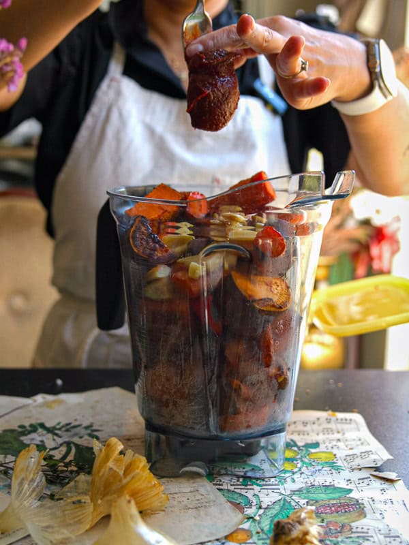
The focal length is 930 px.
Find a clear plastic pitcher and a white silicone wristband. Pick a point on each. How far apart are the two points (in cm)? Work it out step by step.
Clear plastic pitcher: at (221, 315), depth ≈ 71.2 cm
White silicone wristband: at (363, 103), depth ≈ 91.5 cm
Difference across the image ≈ 24.6 cm
Depth difference = 91.5 - 71.2 = 20.3 cm
Distance = √(difference across the image² + depth difference²) = √(24.6² + 20.3²) = 31.9 cm
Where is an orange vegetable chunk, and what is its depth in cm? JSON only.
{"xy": [157, 207], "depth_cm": 72.3}
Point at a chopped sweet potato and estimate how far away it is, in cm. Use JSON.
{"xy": [247, 194], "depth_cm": 74.4}
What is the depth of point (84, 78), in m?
1.133
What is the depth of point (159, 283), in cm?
71.7
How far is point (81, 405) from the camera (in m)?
0.878
